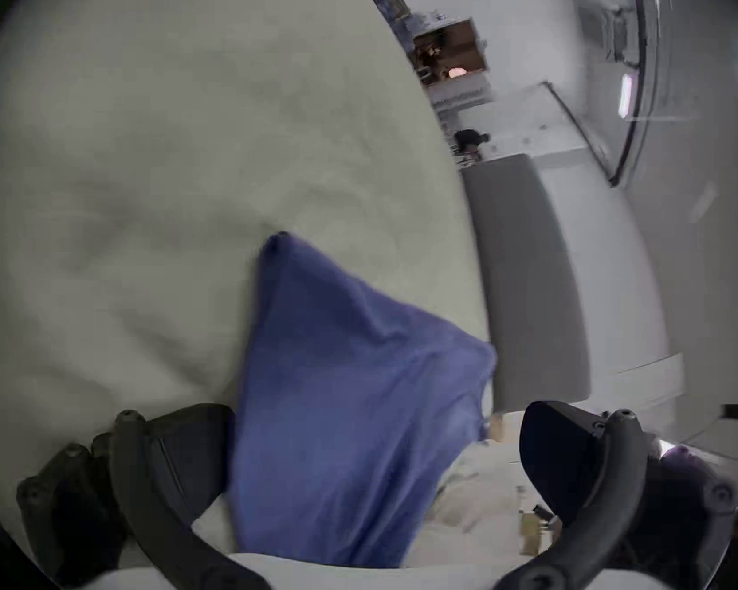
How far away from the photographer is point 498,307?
43.73 inches

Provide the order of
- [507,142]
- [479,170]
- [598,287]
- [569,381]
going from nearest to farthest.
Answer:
[569,381] < [479,170] < [598,287] < [507,142]

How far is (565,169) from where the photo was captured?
5943mm

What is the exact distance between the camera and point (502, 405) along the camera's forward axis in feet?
3.16

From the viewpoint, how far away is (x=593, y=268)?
5053 millimetres

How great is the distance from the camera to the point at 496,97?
5199 mm

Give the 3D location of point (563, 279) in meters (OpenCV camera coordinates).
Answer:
(0.930, -0.062, 0.976)

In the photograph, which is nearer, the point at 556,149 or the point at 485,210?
the point at 485,210

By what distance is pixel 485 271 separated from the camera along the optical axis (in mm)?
1194

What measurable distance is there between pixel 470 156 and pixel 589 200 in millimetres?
4489

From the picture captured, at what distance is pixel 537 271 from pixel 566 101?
8304 mm

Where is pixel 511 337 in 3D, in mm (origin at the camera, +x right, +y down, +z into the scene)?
(654, 205, 1041)

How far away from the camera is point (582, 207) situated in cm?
547.3

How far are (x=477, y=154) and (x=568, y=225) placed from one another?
3.66 metres

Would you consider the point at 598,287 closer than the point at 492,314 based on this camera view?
No

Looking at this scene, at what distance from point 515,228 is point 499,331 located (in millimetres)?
560

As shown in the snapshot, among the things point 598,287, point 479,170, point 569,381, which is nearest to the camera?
point 569,381

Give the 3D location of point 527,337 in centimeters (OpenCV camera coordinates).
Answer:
(72.3, 20.6, 99.9)

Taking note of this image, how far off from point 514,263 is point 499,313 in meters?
0.27

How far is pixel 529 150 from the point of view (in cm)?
597.0

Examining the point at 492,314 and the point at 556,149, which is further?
the point at 556,149

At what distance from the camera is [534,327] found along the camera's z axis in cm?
99.5

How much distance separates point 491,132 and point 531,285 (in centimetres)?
819.2
